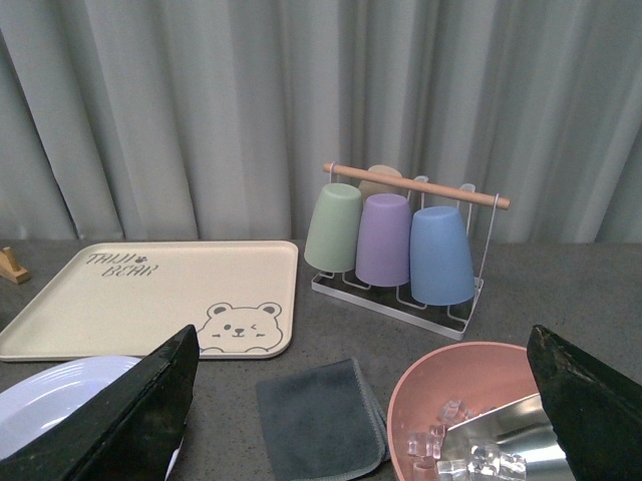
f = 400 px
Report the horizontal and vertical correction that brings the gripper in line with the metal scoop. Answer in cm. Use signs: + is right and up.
[14.4, -23.7]
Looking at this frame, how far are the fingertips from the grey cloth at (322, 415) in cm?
35.5
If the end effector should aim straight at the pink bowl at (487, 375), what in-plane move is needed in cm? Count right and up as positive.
[15.3, -23.4]
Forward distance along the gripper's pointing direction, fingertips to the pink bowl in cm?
19.6
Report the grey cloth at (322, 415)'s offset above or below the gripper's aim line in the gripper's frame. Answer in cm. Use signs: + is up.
-29.5
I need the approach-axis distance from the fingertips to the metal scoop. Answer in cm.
14.2
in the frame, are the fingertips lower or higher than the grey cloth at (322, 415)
higher
